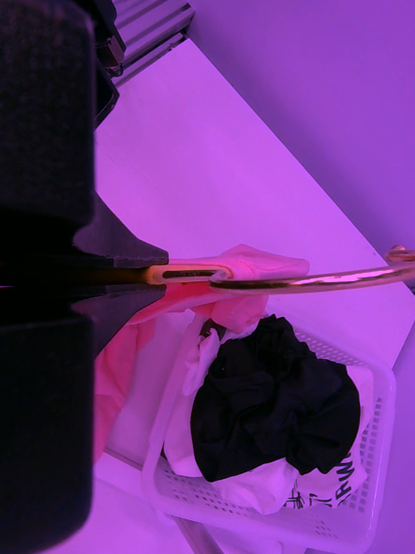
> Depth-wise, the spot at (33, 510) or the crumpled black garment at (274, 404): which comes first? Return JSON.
{"estimate": "spot at (33, 510)"}
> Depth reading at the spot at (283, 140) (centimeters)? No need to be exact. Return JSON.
{"estimate_cm": 75}
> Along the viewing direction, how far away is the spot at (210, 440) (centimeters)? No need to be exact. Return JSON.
{"estimate_cm": 39}
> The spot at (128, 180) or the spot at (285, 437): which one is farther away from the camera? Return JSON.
{"estimate": "spot at (128, 180)"}
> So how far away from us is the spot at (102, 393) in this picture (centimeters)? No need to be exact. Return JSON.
{"estimate_cm": 46}
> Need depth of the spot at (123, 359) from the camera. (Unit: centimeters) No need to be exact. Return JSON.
{"estimate_cm": 49}
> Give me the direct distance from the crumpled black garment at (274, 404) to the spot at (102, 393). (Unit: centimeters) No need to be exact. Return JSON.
{"estimate_cm": 22}
